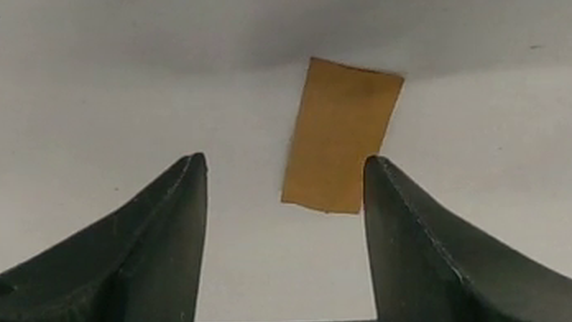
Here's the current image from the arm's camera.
(1) Tell me the width of the brown tag in the real world. Roughly is fine.
Solution: 25mm
(2) please estimate depth for the brown tag
Roughly is fine.
Solution: 184mm
